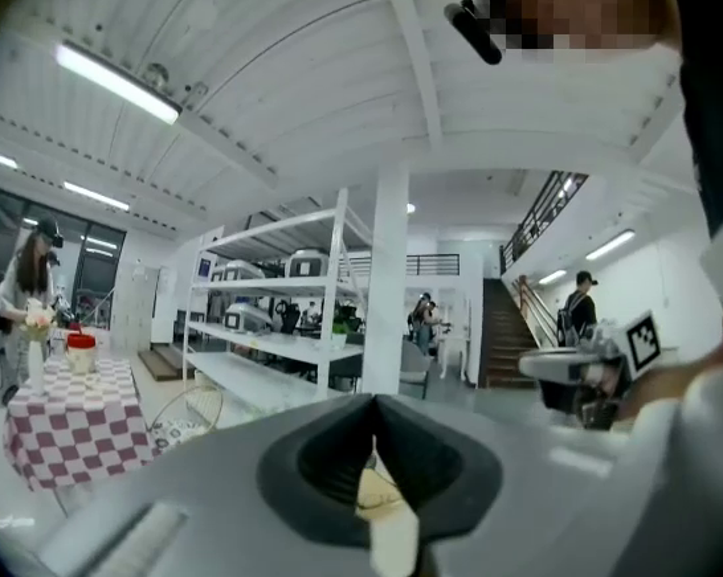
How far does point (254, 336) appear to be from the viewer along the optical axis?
149.5 cm

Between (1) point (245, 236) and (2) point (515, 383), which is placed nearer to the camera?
(1) point (245, 236)

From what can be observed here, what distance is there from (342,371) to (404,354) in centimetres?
59.0

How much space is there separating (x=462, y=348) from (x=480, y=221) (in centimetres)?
510.9

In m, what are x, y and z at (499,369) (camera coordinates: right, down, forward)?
(2.410, 1.414, 2.894)

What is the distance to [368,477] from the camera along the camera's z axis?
49.3 centimetres

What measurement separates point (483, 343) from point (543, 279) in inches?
134.90

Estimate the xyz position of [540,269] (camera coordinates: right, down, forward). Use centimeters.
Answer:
(425.6, -49.6, 376.6)

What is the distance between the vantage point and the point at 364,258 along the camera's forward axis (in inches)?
272.29

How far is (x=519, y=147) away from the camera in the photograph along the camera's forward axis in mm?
1288

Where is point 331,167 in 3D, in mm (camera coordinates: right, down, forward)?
(-337, -1350, 2034)

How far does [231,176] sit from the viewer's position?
2.266 metres

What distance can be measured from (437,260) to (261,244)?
673.4cm

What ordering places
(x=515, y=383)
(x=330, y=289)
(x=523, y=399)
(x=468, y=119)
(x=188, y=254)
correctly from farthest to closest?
(x=188, y=254), (x=515, y=383), (x=523, y=399), (x=468, y=119), (x=330, y=289)

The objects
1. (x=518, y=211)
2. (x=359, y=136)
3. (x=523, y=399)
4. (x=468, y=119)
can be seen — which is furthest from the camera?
(x=518, y=211)

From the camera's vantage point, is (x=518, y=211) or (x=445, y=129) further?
(x=518, y=211)

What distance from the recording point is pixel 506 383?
2.602 metres

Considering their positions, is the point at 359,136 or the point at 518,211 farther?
the point at 518,211

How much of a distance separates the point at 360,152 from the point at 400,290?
1.510 metres

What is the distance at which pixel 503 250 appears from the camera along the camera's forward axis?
6.117 m

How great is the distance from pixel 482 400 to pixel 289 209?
24.362ft

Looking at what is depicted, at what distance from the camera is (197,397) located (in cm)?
182.1

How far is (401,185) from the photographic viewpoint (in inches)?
63.76
